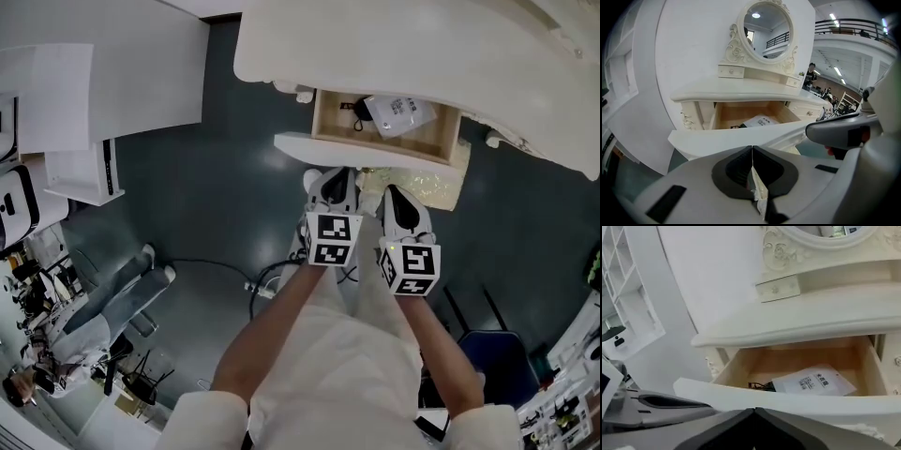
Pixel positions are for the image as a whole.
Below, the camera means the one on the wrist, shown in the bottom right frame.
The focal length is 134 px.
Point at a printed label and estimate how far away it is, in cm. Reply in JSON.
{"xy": [814, 382], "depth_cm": 27.5}
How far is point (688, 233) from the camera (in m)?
0.638
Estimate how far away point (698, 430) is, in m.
0.068
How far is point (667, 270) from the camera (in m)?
0.807
